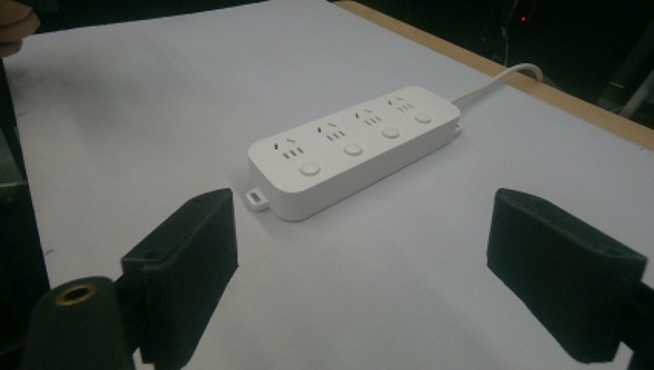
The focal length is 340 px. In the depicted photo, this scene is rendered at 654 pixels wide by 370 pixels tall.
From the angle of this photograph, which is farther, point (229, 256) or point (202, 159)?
point (202, 159)

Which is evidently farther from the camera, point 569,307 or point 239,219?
point 239,219

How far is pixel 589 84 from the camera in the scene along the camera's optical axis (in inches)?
59.07

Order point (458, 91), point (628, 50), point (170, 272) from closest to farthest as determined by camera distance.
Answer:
point (170, 272), point (458, 91), point (628, 50)

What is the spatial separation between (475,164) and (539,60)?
178.2 centimetres

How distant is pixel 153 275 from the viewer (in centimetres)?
6.1

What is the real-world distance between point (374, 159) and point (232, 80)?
0.742 ft

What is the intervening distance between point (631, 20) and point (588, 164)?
1.522 m

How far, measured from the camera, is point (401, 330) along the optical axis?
0.648 ft

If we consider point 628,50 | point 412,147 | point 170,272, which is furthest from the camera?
point 628,50

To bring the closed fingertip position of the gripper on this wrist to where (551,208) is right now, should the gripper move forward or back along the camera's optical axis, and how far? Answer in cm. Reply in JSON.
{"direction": "back", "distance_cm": 2.8}

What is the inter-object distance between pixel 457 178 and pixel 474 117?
11.2cm

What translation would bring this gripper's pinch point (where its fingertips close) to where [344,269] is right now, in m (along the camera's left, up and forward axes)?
(-0.003, -0.050, 0.113)

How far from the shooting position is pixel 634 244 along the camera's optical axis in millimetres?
257

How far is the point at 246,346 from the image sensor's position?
18.5 cm

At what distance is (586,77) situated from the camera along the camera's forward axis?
150.7 centimetres

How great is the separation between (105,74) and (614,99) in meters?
1.924

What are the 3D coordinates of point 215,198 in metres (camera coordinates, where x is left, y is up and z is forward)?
(0.029, -0.004, 0.088)

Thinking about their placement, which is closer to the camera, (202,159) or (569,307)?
(569,307)

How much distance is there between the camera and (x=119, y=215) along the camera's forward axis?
244 millimetres

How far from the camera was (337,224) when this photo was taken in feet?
0.827

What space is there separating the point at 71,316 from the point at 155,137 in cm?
29.4

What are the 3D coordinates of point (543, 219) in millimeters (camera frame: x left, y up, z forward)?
(-52, -8, 79)

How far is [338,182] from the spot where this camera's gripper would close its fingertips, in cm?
14.0

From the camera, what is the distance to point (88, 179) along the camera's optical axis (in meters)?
0.268

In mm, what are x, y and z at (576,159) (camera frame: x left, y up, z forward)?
(-247, 25, 329)

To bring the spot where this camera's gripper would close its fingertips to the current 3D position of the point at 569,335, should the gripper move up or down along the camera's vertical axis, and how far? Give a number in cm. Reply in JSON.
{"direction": "down", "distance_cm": 2.6}
